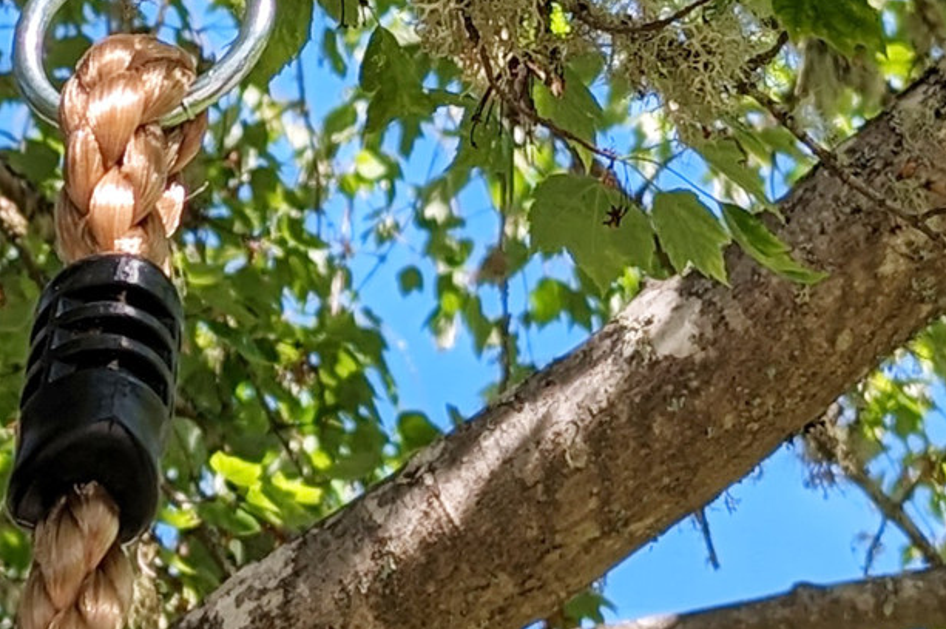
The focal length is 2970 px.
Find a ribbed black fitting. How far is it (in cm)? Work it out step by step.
Position in the image: (97, 390)
Edge pixels: (39, 521), (125, 256)
Size in the image = √((125 - 39)² + (521 - 256)²) = 279 px
Physical size ≈ 6.1 cm
Distance = focal length × physical size / size in the image = 2970 × 6.1 / 279 = 64.9 cm
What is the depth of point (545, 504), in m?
1.047
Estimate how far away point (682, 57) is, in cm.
103.1
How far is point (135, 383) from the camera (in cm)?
64.6
